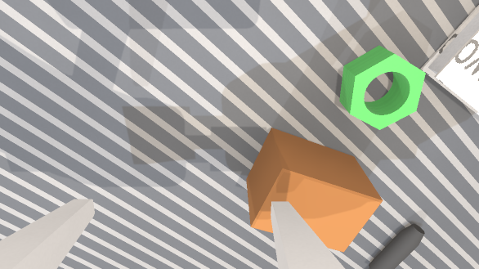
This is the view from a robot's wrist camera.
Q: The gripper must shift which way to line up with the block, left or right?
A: right
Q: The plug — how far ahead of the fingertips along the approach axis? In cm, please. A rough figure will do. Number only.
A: 4
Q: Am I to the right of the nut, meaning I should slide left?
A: nope
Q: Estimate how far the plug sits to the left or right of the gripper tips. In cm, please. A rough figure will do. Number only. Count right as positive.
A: 10
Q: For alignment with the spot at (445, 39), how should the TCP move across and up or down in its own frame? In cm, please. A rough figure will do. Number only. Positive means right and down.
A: [10, -5]
